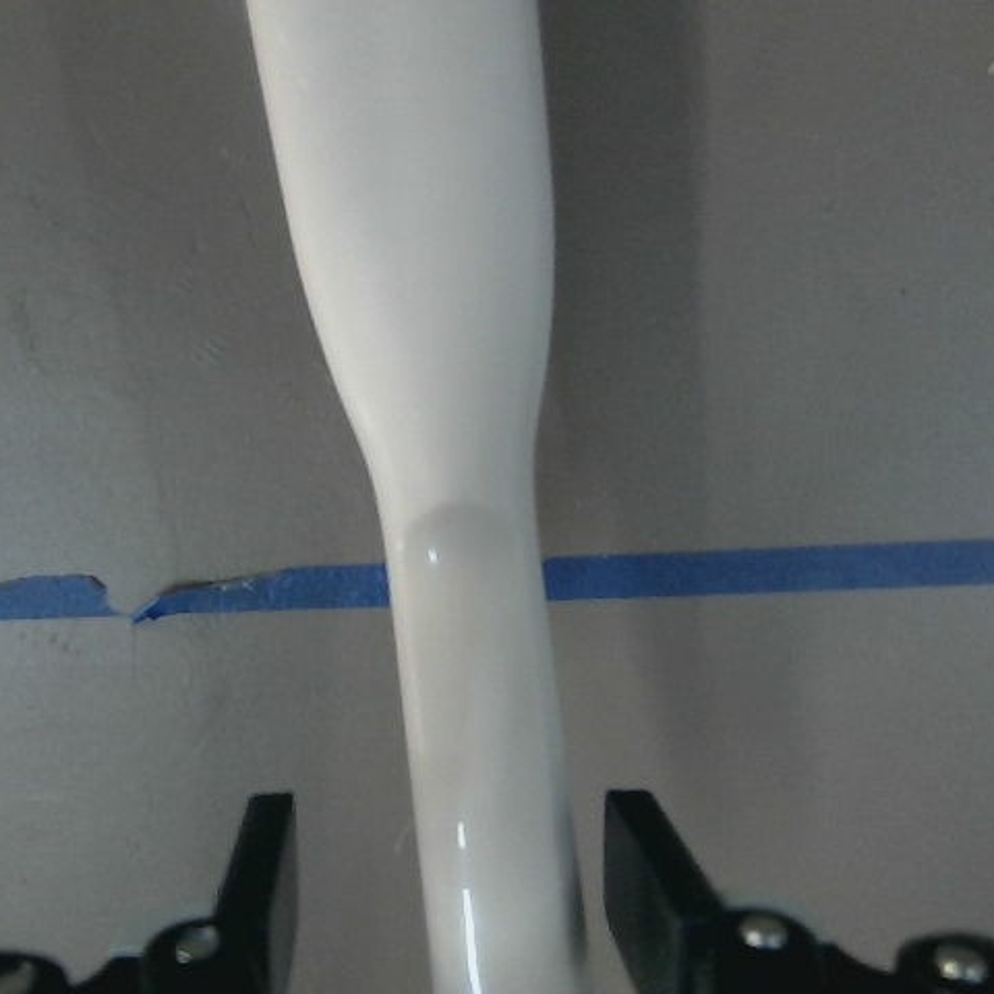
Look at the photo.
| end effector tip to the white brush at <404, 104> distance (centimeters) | 11.6 |
